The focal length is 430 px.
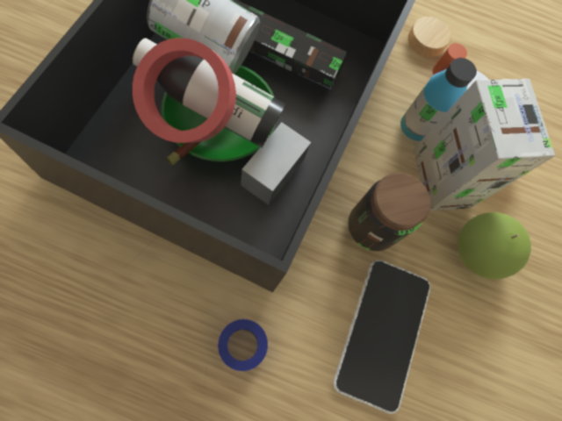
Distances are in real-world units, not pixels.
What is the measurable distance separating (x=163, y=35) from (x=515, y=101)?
0.381 meters

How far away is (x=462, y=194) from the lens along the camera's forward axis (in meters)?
0.498

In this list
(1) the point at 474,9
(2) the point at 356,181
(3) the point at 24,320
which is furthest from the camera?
(1) the point at 474,9

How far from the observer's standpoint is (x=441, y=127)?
50.3 cm

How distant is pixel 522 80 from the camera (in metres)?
0.439

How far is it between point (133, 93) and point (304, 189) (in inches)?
8.78

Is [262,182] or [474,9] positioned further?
[474,9]

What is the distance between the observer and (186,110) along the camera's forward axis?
543 mm

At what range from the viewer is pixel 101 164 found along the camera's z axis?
0.515 meters

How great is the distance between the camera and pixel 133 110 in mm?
543

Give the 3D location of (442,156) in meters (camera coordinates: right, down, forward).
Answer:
(0.187, -0.063, 0.505)

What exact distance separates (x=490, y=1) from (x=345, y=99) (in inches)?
12.36

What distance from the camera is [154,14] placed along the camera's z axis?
472 millimetres

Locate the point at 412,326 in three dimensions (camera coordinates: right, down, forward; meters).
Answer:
(0.148, 0.132, 0.492)

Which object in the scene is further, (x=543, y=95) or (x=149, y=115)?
(x=543, y=95)

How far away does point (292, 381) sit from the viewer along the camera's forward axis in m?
0.466

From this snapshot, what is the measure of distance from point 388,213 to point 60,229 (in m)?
0.360
